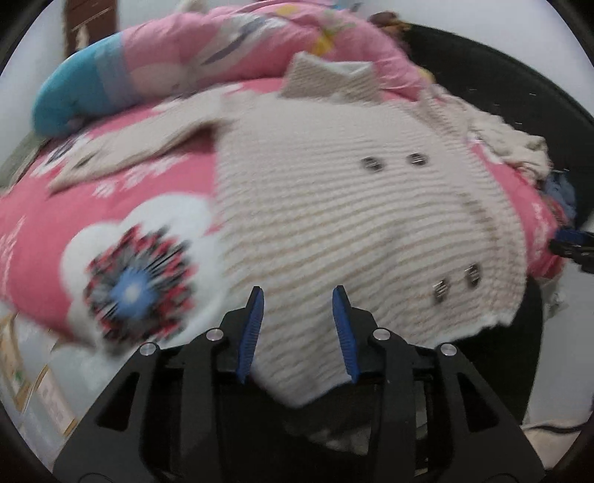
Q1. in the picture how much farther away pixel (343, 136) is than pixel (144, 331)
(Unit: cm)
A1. 15.2

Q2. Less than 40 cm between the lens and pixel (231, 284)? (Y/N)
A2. Y

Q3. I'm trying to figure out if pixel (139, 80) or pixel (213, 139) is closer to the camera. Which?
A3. pixel (213, 139)

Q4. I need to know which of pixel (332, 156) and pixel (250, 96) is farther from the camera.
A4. pixel (250, 96)

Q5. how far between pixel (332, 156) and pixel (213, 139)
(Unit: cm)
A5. 19.0

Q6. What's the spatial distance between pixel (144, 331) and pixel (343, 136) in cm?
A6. 36.2

